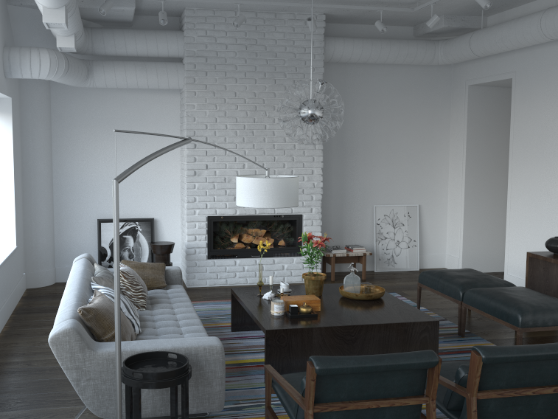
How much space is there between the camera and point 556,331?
608 centimetres

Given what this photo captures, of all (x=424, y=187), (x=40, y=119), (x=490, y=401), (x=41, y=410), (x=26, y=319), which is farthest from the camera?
(x=424, y=187)

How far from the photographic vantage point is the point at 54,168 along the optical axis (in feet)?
25.3

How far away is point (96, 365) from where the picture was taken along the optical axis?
358cm

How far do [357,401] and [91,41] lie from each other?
5.52 m

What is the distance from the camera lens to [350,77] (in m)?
8.52

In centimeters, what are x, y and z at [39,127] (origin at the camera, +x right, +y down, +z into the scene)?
(-277, -94, 742)

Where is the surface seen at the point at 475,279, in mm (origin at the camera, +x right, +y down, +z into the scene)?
(1781, 632, 6039)

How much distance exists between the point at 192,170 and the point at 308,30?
7.02ft

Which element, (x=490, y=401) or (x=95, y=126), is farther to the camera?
(x=95, y=126)

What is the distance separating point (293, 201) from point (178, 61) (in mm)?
4199

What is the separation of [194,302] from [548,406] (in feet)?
13.5

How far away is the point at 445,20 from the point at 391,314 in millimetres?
4369

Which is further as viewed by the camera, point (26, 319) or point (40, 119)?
point (40, 119)

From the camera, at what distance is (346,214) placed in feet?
28.5

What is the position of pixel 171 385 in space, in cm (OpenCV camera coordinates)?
(-55, 89, 329)

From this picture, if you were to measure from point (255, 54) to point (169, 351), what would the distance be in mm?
4709

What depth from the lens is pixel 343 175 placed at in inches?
340

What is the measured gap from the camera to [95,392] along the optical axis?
11.8ft

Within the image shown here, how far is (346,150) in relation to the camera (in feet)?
28.2

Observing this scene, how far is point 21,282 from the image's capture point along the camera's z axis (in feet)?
23.3

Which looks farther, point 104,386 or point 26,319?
point 26,319

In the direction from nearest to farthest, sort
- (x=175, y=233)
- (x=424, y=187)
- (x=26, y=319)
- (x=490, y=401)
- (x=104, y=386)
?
(x=490, y=401)
(x=104, y=386)
(x=26, y=319)
(x=175, y=233)
(x=424, y=187)
